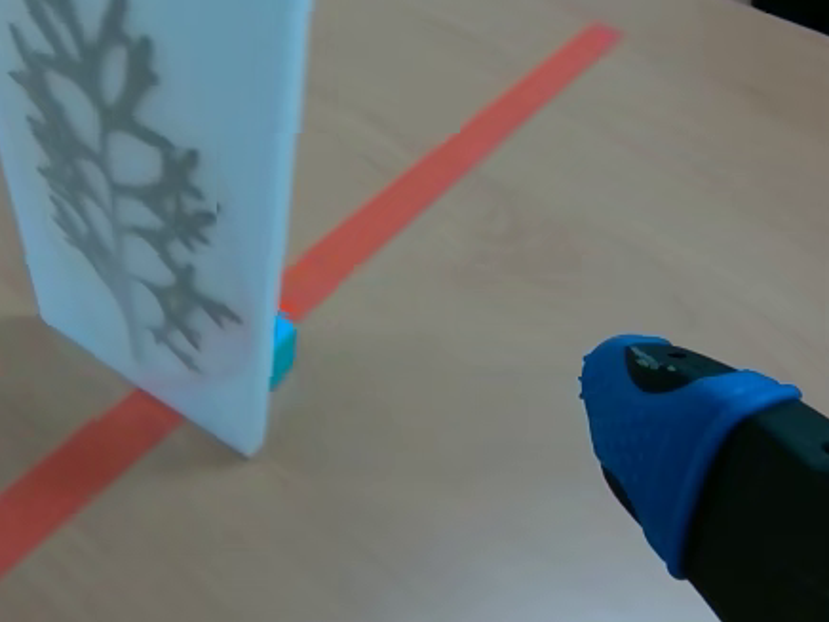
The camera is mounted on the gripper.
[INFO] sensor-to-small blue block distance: 24cm
